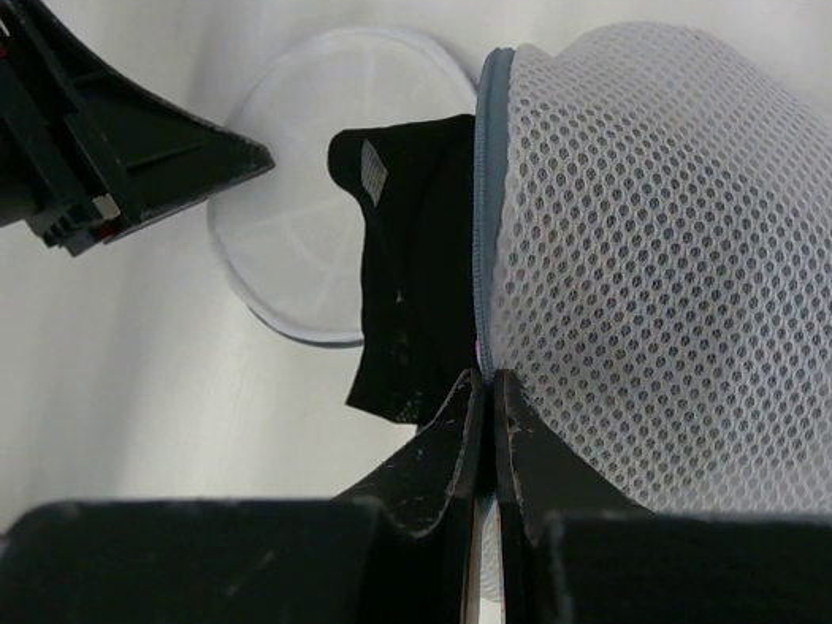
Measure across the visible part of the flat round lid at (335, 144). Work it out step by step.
Actual size ≈ 16.8 cm
Opposite edges: (254, 313), (391, 29)
Apparent size = sqrt((391 - 254)^2 + (313 - 29)^2) = 315 px
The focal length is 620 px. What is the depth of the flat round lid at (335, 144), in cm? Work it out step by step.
Distance from the camera = focal length * actual size / apparent size = 620 * 16.8 / 315 = 33.1 cm
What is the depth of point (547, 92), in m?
0.153
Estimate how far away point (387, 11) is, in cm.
32.4
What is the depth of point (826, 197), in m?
0.161
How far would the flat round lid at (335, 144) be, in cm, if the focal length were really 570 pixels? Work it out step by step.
Distance from the camera = focal length * actual size / apparent size = 570 * 16.8 / 315 = 30.4 cm
